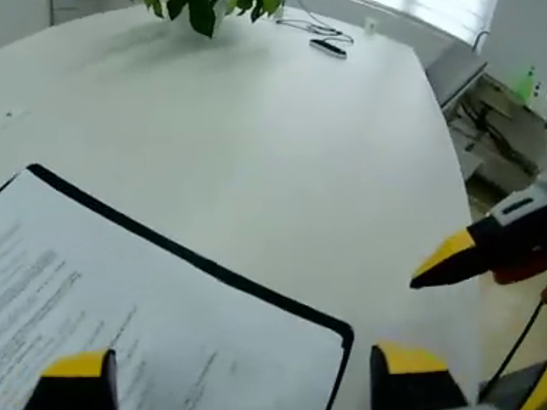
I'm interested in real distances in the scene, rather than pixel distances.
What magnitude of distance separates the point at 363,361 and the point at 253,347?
7.6 cm

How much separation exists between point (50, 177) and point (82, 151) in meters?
0.05

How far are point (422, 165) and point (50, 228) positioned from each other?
422mm

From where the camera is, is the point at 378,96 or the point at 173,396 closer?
the point at 173,396

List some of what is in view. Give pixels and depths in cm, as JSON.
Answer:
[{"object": "printed page", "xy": [141, 359], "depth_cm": 13.5}]

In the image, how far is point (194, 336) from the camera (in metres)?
0.15

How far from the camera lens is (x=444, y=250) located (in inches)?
6.49

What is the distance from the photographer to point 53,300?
0.469ft

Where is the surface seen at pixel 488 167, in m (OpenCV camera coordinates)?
(1.556, -0.280, 1.762)

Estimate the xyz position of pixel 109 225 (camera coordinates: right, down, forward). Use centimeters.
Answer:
(-11.7, 1.5, 19.4)

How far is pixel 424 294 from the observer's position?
8.65 inches

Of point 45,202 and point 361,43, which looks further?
point 361,43

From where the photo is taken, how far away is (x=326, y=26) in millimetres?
1098

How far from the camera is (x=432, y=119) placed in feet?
1.74

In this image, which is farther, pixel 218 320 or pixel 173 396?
pixel 218 320

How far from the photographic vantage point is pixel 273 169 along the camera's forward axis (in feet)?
0.96

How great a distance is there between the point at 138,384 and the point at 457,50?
3.676ft

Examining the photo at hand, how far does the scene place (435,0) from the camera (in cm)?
150.9
